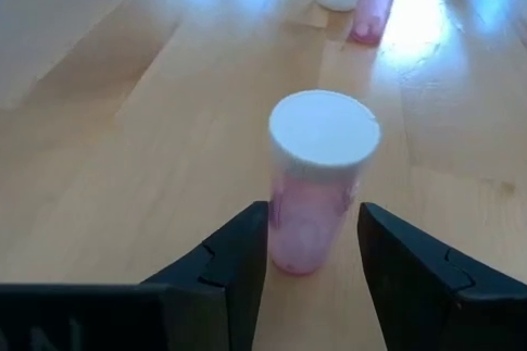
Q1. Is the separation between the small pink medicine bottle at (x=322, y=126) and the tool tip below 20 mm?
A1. No

